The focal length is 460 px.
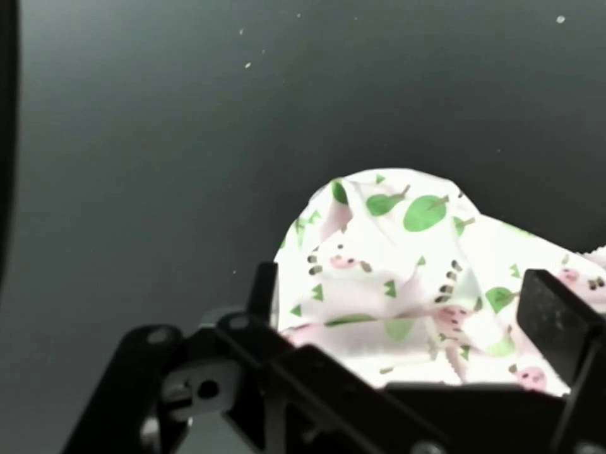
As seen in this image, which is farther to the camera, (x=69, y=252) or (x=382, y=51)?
(x=69, y=252)

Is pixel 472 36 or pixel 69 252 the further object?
pixel 69 252

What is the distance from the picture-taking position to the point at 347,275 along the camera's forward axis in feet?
0.58

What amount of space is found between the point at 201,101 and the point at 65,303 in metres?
0.13

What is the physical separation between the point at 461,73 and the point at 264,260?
0.391 feet

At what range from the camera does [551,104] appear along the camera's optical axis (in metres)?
0.18

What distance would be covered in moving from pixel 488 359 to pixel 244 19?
0.17 metres

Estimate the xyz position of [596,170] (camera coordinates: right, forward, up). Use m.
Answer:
(0.121, 0.188, 0.023)

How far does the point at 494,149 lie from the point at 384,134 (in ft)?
0.15

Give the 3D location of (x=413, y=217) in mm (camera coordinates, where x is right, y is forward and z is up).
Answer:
(42, 176, 4)

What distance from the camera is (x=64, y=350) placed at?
0.850 ft

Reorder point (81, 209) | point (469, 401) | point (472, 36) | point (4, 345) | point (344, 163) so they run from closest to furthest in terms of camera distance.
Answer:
point (469, 401)
point (472, 36)
point (344, 163)
point (81, 209)
point (4, 345)

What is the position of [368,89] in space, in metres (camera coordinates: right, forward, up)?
(0.027, 0.191, 0.057)

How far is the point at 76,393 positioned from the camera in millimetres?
269

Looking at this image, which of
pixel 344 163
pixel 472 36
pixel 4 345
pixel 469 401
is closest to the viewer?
pixel 469 401

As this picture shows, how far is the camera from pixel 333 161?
0.665ft

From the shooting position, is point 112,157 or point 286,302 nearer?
point 286,302

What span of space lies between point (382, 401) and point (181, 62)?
16.8cm

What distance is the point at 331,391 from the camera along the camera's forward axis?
85 mm

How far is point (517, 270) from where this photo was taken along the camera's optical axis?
195 mm

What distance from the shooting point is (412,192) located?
18.3cm

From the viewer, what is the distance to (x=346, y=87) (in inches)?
7.55
